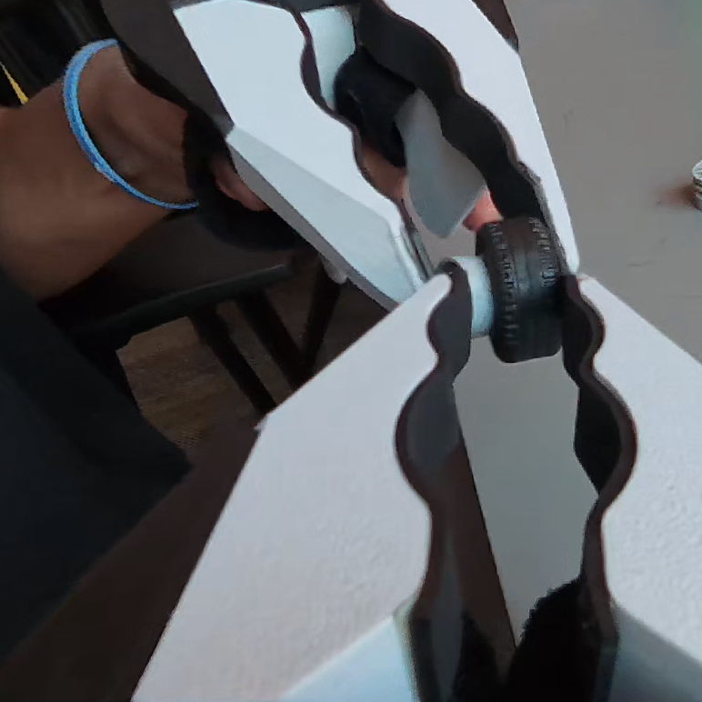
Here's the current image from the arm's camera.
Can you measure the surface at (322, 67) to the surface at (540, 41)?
Best guess: 25.4 centimetres.

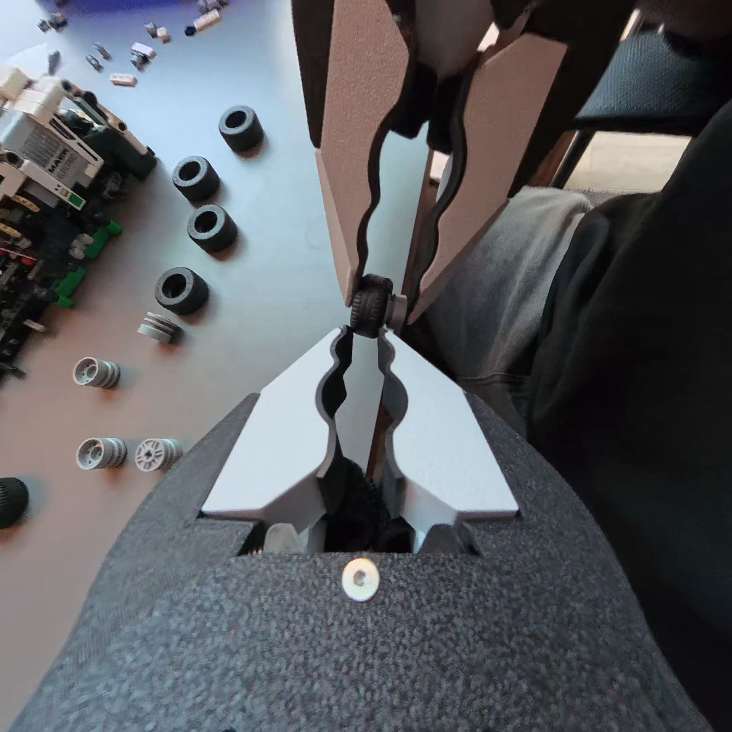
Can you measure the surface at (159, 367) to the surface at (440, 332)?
Best guess: 26.5 centimetres.

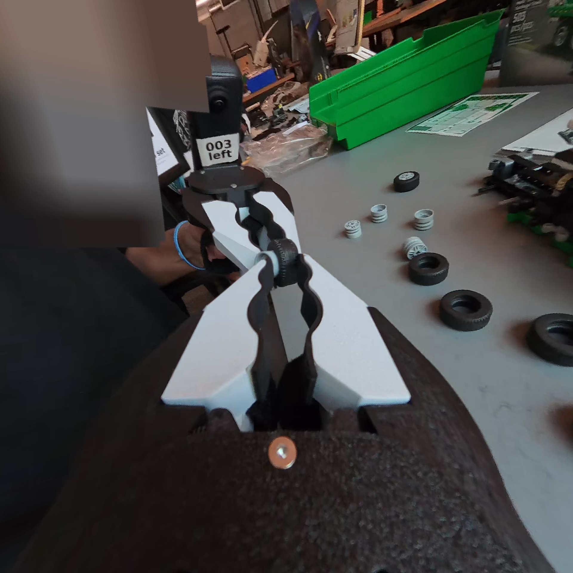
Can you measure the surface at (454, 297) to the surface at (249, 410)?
Best guess: 16.8 centimetres.

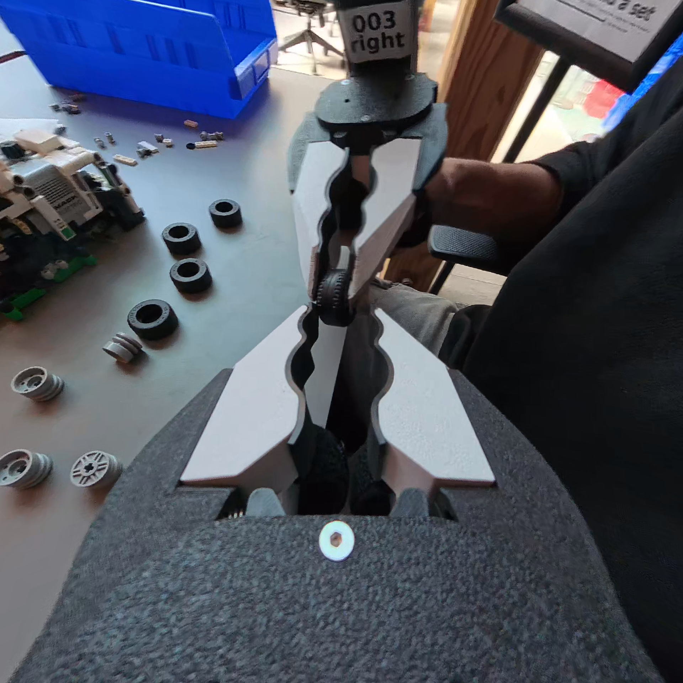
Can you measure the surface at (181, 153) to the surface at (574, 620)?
Best guess: 46.8 centimetres.

